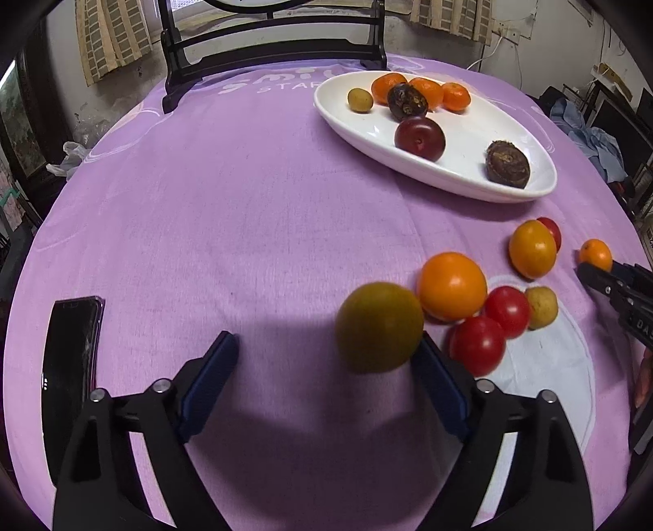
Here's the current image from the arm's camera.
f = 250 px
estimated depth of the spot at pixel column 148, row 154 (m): 0.201
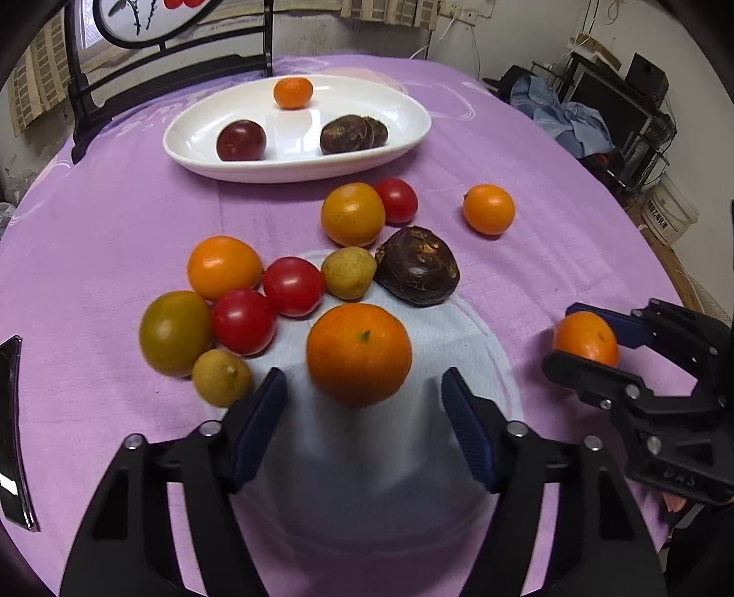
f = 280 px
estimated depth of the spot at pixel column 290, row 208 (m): 0.180
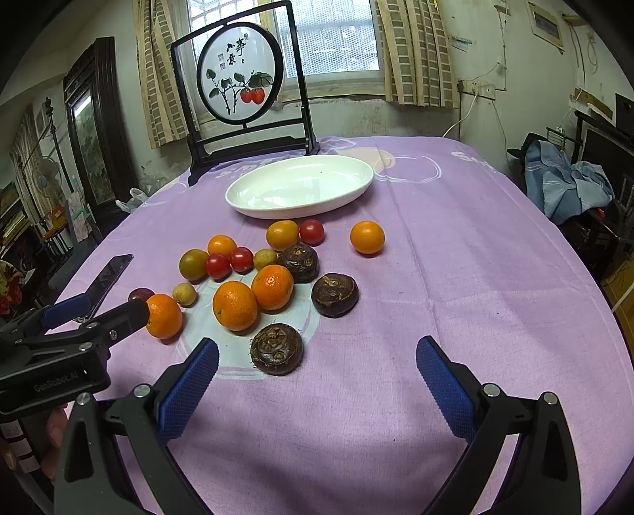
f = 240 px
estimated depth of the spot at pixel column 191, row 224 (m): 0.394
